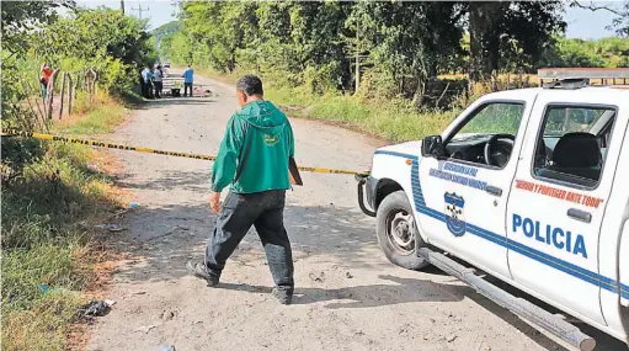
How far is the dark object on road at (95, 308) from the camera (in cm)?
487.3
